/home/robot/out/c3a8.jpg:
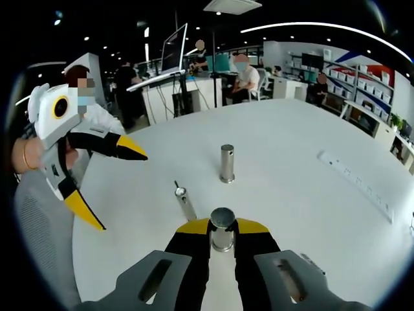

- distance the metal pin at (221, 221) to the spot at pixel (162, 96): 195.7cm
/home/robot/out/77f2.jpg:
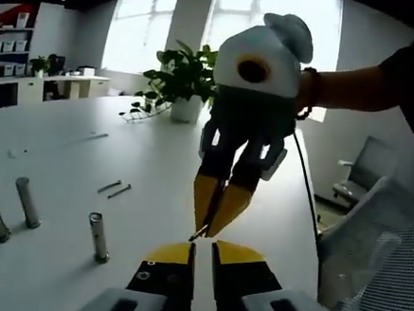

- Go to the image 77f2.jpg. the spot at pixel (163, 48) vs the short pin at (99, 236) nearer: The short pin at (99, 236)
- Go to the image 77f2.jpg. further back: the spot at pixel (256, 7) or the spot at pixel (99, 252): The spot at pixel (256, 7)
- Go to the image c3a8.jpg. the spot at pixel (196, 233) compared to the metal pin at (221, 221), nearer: The spot at pixel (196, 233)
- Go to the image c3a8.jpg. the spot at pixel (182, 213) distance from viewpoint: 18.6cm
